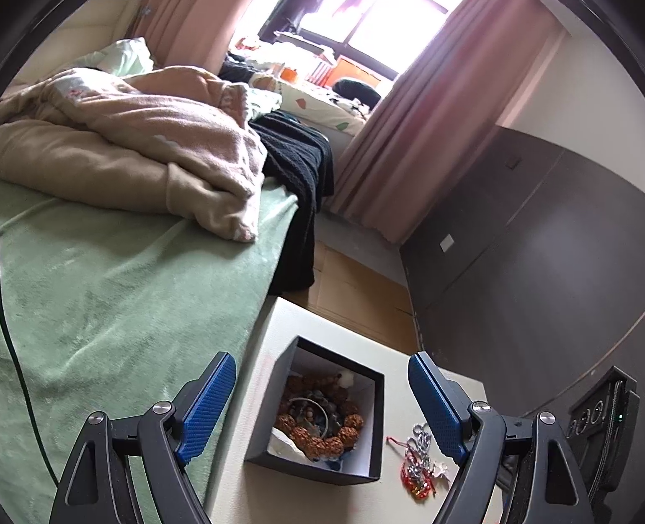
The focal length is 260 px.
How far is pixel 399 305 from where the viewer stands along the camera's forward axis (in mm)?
1309

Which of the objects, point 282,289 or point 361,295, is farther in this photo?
point 361,295

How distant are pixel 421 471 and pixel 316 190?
3.450ft

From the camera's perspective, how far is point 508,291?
793 millimetres

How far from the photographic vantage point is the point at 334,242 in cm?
145.1

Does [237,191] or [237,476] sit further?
[237,191]

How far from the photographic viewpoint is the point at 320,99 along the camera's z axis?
1.363 metres

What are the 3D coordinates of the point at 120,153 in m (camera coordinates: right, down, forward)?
(-0.300, -0.172, 0.274)

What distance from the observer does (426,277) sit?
4.438 ft

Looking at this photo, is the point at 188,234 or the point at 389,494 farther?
the point at 188,234

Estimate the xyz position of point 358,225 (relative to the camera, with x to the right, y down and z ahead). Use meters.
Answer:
(0.249, -0.249, 1.754)

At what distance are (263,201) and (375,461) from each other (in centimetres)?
48.2

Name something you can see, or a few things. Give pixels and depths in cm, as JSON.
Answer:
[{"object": "black box", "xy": [362, 469], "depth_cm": 17.0}, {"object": "green blanket", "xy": [109, 295], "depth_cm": 20.3}, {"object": "black throw", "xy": [302, 169], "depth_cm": 64.8}, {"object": "dark wardrobe", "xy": [528, 245], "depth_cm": 77.4}, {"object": "white table", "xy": [277, 324], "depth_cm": 29.8}, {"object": "beige quilt", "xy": [151, 140], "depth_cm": 30.0}]

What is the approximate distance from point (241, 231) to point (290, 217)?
0.616 feet

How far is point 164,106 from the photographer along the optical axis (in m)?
0.323

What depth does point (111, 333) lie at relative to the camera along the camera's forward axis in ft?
0.587

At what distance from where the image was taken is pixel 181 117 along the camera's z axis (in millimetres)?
328

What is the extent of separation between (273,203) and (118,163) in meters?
0.324
